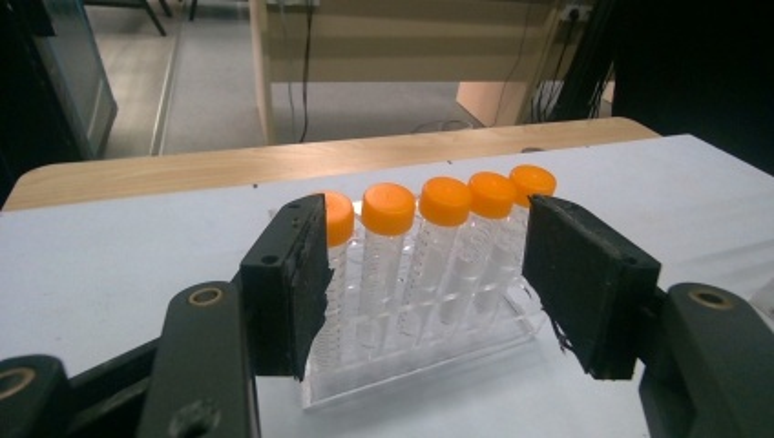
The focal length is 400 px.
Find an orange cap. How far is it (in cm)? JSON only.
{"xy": [387, 198], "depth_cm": 15.3}
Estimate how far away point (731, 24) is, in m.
0.992
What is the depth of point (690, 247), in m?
0.355
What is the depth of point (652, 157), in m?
0.489
